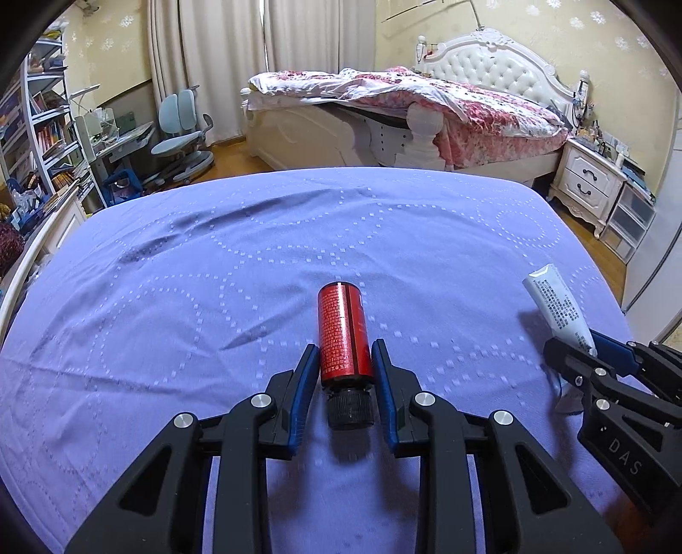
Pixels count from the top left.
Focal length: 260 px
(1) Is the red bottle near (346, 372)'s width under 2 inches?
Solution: yes
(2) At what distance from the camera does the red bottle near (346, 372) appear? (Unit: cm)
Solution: 10 centimetres
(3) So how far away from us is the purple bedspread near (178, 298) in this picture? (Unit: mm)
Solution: 167 millimetres
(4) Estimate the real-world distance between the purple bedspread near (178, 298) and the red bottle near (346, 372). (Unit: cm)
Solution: 14 centimetres
